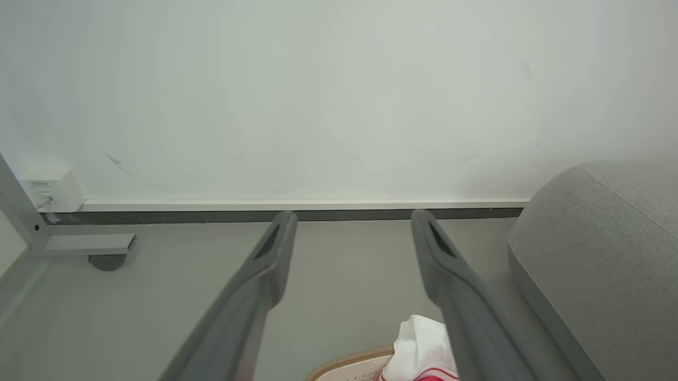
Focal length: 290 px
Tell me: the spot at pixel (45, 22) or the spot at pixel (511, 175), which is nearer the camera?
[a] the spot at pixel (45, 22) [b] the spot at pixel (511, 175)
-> a
